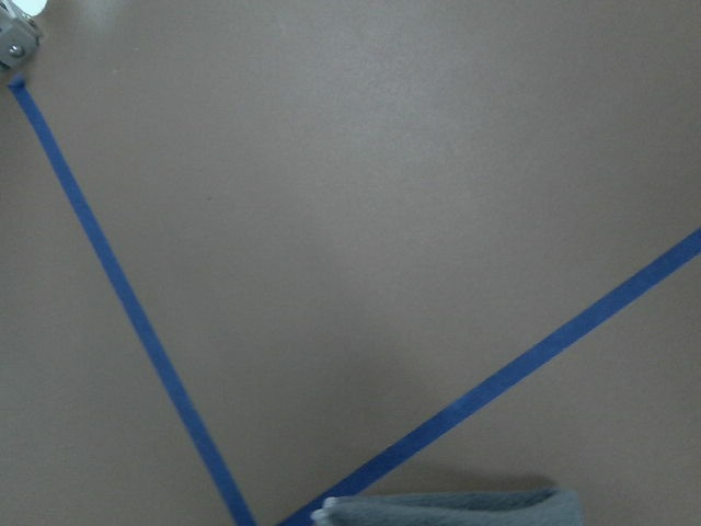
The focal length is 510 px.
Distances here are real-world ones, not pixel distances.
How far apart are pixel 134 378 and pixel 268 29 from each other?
240 mm

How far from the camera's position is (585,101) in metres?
0.29

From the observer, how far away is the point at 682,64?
280 millimetres

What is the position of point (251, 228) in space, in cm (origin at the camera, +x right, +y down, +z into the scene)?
(-6.1, -2.0, 30.8)

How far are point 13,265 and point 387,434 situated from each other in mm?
266

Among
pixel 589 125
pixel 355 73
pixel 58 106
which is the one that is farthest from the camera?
pixel 58 106

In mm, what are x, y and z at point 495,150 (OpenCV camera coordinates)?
(83, -63, 290)

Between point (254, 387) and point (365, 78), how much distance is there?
0.652 ft

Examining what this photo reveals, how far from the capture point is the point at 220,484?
0.905 feet

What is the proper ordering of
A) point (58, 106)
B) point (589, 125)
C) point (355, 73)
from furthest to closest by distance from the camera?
point (58, 106)
point (355, 73)
point (589, 125)

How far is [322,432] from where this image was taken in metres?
0.27

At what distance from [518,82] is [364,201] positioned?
0.11 meters

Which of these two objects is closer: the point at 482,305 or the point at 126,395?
the point at 482,305

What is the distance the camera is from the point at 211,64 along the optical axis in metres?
0.34

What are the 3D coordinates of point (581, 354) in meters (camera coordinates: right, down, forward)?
(0.117, 0.048, 0.257)

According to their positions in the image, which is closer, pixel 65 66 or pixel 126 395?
pixel 126 395

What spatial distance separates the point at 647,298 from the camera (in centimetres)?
25.8

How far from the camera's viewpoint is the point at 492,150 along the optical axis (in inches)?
11.43

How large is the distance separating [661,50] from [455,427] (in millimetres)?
240

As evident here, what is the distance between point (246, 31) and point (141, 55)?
7.8 centimetres

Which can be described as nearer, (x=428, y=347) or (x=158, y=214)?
(x=428, y=347)

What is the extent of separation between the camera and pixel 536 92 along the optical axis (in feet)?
0.96

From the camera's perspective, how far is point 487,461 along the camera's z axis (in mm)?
254
